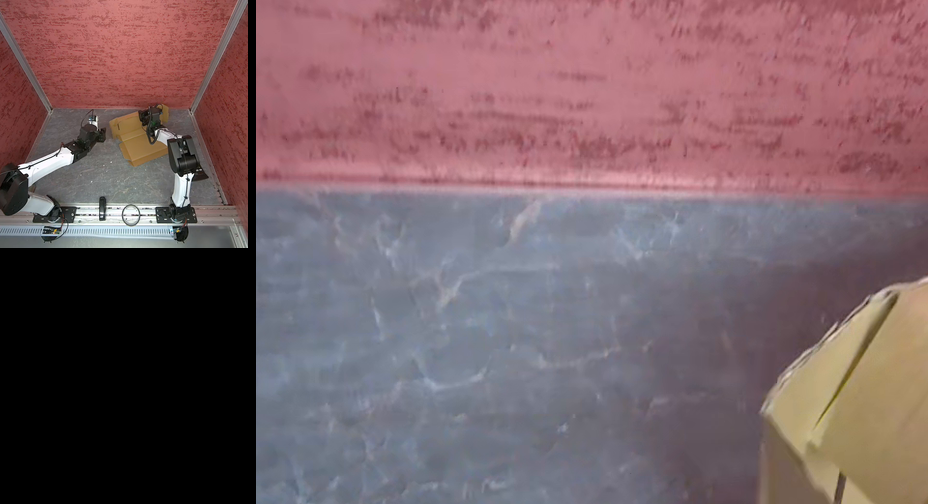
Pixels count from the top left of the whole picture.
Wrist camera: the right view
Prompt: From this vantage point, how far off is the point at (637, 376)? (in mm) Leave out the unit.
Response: 363

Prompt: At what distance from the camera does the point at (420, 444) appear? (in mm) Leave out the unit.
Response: 330

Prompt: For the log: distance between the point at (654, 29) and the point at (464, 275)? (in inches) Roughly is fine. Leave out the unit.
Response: 7

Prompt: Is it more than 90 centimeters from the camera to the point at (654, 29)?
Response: No

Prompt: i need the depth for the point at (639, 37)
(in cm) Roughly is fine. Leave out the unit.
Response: 43

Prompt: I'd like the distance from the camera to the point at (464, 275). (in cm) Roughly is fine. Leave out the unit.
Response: 41

